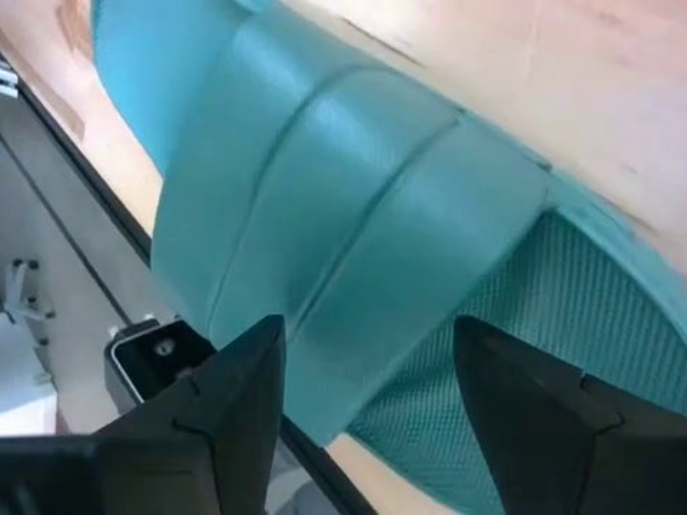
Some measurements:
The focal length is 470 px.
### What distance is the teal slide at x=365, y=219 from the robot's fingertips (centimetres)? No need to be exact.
About 3 cm

